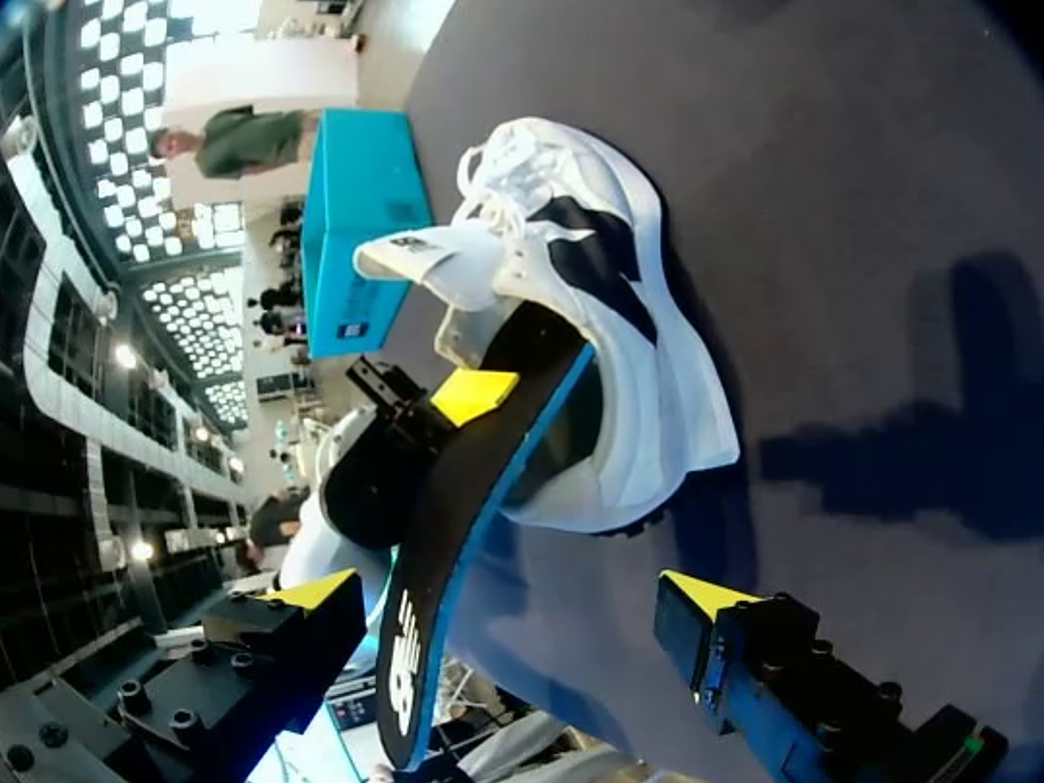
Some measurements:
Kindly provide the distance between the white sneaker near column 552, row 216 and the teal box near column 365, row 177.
roughly 15.8 inches
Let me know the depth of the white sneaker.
roughly 7.8 inches
